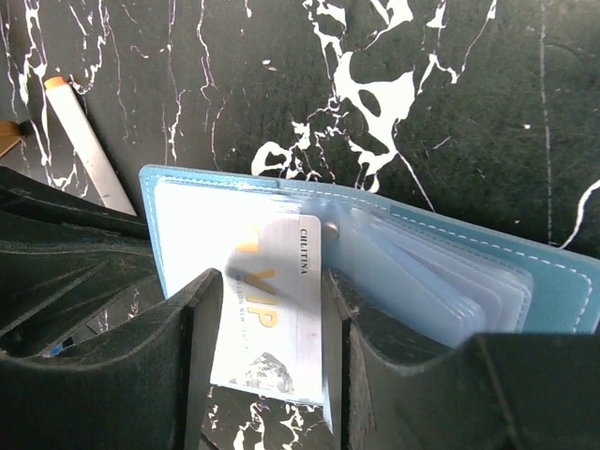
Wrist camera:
Please report the distance between the lens and the spot at pixel 84,141. Round it. Tell me briefly. Answer: Roughly 9 in.
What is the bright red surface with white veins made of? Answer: The surface is black, not red; it looks like marble.
Report the depth value at the open teal-blue book-style card holder at pixel 553,277. Round it. Tell me briefly. Answer: Approximately 4 in.
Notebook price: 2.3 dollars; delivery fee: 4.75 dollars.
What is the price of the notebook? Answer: The notebook costs 2.3 dollars.
does pixel 154,316 sit further than 6 in away from the lens Answer: no
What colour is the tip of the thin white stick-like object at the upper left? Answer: Orange
Who is nearer to the camera, pixel 37,95 or the spot at pixel 277,328? Tell me briefly. Answer: The spot at pixel 277,328, it seems.
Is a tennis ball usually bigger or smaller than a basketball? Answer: A tennis ball is much smaller than a basketball.
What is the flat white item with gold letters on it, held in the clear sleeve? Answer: A VIP card
